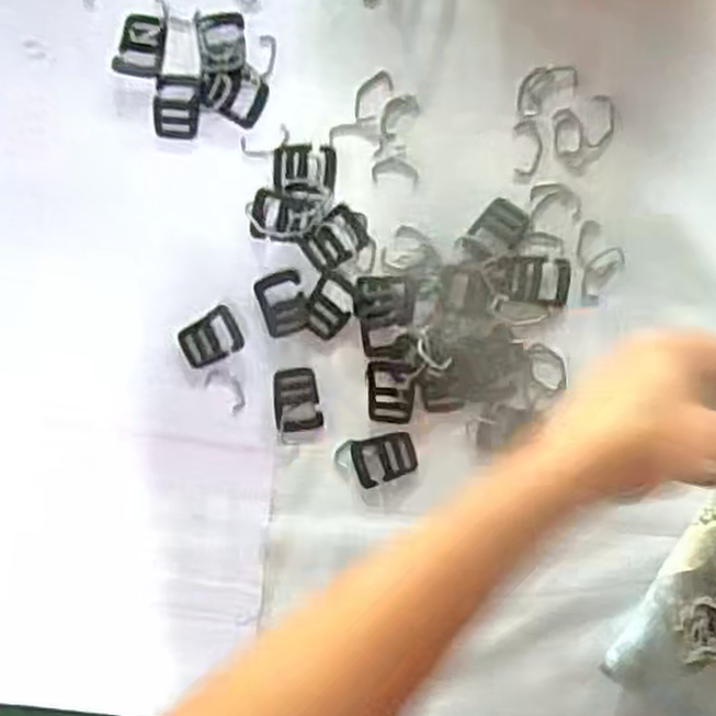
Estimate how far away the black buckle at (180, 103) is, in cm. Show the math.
Endpoints: (176, 74), (176, 140)
Actual size ≈ 4.5 cm
Size in pixels = 140 − 74 = 66 px
Focal length ≈ 800 px
Distance = focal length × actual size ÷ size in pixels = 800 × 4.5 ÷ 66 = 54.5 cm
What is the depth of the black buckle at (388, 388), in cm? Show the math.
Endpoints: (391, 360), (391, 424)
Actual size ≈ 4.4 cm
Size in pixels = 424 − 360 = 64 px
Distance = focal length × actual size ÷ size in pixels = 800 × 4.4 ÷ 64 = 55.0 cm
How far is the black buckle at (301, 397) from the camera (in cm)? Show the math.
Endpoints: (297, 367), (297, 434)
Actual size ≈ 4.6 cm
Size in pixels = 434 − 367 = 67 px
Distance = focal length × actual size ÷ size in pixels = 800 × 4.6 ÷ 67 = 54.9 cm
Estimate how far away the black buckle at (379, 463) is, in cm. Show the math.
Endpoints: (353, 468), (416, 452)
Actual size ≈ 4.5 cm
Size in pixels = √((416 − 353)² + (468 − 452)²) = 65 px
Distance = focal length × actual size ÷ size in pixels = 800 × 4.5 ÷ 65 = 55.4 cm
